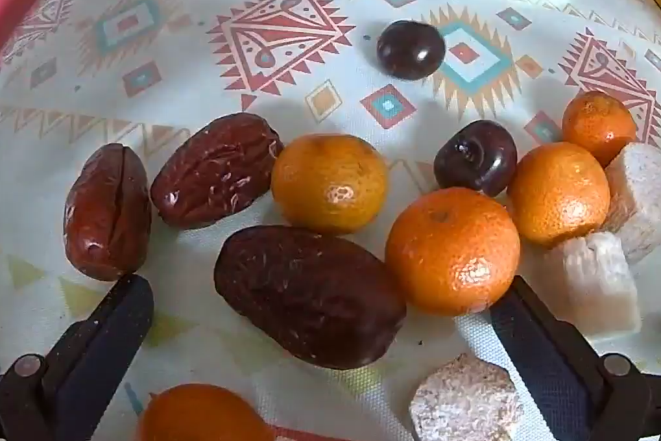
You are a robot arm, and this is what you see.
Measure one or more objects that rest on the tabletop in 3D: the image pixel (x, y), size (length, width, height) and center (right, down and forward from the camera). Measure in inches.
brown dried date: [327, 301]; [1.8, 1.1, 1.2]; [-0.2, 0.8, 4.1] in
brown dried date: [108, 216]; [1.7, 1.0, 1.1]; [-2.6, 0.0, 4.4] in

